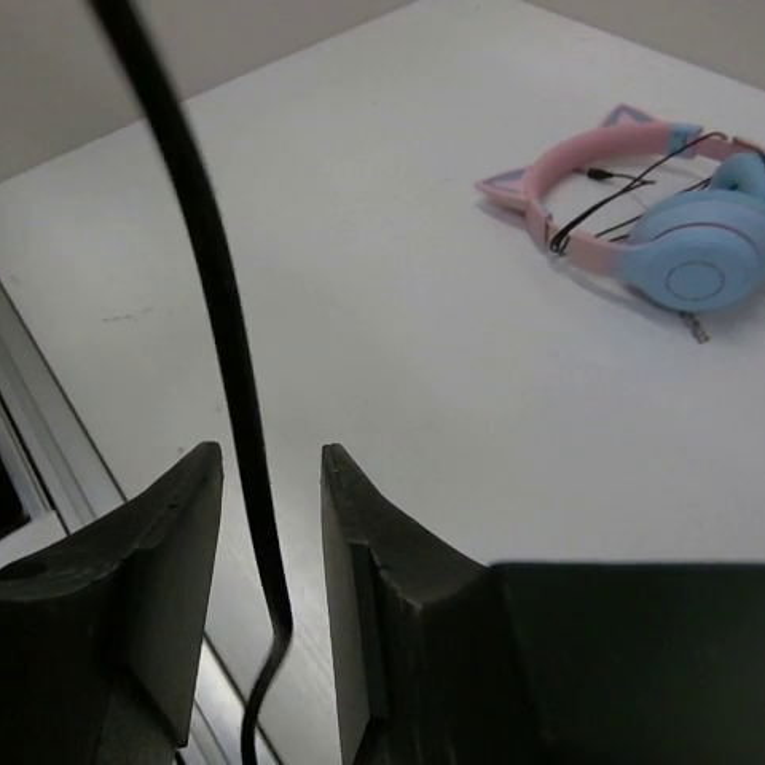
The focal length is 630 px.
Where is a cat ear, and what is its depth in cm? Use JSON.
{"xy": [504, 187], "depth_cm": 51.2}
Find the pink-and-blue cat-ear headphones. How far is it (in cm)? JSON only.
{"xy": [702, 247], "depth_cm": 39.0}
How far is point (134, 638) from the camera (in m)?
0.068
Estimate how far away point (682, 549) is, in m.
0.341
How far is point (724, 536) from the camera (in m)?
0.343
